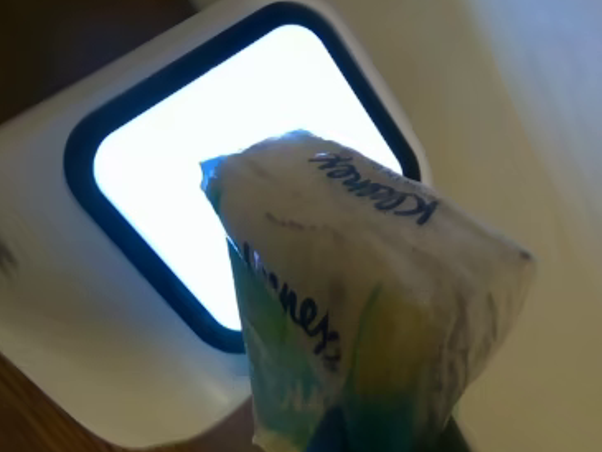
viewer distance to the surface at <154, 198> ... 14.3 centimetres
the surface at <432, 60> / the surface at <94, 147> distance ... 12.0 centimetres
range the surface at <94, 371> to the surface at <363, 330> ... 10.4 centimetres
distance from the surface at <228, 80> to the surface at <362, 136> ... 4.2 centimetres
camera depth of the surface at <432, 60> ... 19.4 centimetres
